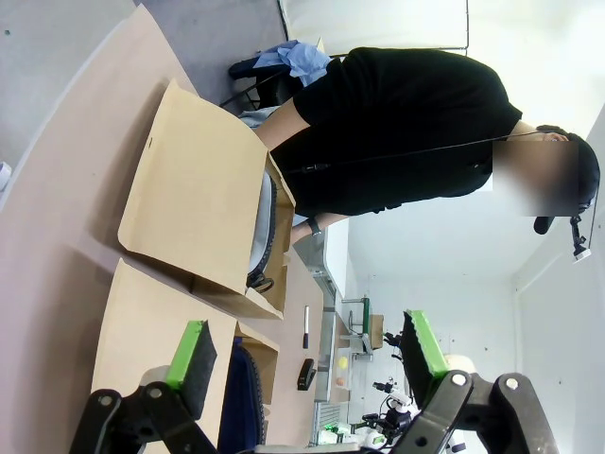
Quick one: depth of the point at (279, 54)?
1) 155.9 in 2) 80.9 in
2

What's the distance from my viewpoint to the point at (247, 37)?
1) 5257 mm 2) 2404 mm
2

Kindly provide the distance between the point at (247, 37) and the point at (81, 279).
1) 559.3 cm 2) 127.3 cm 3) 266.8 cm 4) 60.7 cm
3

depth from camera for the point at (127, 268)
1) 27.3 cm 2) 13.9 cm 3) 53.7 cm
1

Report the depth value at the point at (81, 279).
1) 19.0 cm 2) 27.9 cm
2

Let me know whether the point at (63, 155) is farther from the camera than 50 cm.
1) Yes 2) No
2

